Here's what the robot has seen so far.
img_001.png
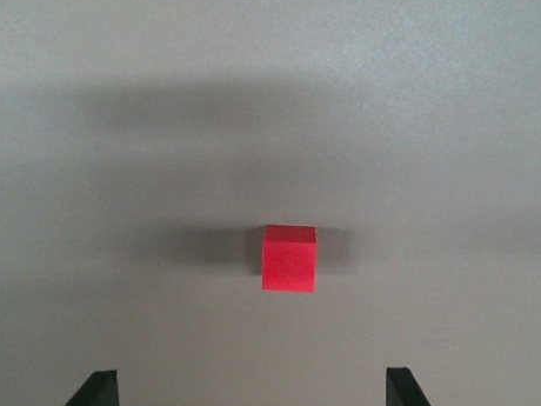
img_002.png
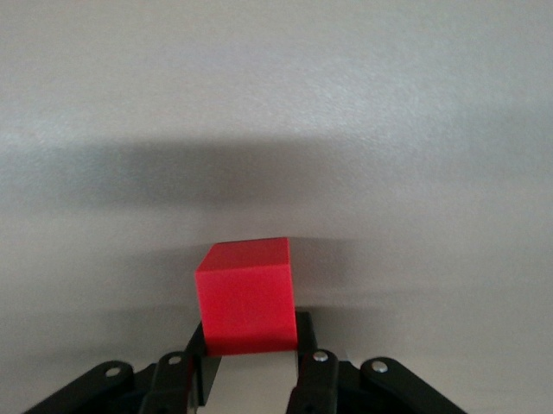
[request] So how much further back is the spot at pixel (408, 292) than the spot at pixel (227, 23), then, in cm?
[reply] approximately 2.0 centimetres
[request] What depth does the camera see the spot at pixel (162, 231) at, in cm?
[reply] approximately 15.0 centimetres
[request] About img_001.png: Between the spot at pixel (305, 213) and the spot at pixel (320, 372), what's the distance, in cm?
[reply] approximately 12.9 centimetres
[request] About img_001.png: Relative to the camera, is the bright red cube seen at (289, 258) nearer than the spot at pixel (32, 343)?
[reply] yep
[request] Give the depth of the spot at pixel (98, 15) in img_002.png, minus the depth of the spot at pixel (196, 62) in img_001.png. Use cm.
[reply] -16.3 centimetres
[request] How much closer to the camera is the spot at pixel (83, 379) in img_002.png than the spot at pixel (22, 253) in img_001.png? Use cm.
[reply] 23.6 centimetres
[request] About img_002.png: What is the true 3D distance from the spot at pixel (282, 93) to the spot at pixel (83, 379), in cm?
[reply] approximately 12.3 centimetres
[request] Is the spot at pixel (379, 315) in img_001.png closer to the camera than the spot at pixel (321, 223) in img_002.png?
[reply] nope
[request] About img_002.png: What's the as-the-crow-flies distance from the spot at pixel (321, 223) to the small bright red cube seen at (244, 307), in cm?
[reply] approximately 5.0 centimetres
